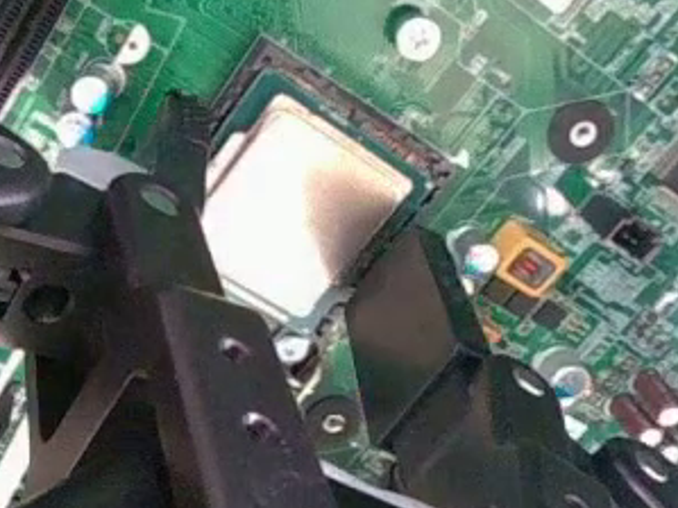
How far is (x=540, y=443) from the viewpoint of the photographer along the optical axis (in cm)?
11.4

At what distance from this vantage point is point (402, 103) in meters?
0.16

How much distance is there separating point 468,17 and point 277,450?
9.6 cm

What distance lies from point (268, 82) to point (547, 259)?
0.205ft

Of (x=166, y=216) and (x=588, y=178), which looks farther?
(x=588, y=178)

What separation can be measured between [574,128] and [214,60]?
66mm

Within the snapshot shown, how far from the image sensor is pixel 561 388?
0.635 ft

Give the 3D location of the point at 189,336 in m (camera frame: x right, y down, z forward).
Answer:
(-0.015, 0.008, 0.087)

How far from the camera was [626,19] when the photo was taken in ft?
0.52

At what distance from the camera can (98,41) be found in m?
0.14

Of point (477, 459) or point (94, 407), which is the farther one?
point (477, 459)

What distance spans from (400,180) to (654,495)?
6.5 centimetres

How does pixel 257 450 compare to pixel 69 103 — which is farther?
pixel 69 103

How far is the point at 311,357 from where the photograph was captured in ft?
0.58

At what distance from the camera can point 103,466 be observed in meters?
0.08

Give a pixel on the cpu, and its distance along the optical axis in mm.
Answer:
[304, 198], 156 mm

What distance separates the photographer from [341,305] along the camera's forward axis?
0.567 feet

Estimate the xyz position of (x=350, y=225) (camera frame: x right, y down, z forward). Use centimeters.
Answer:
(0.2, -0.5, 16.1)
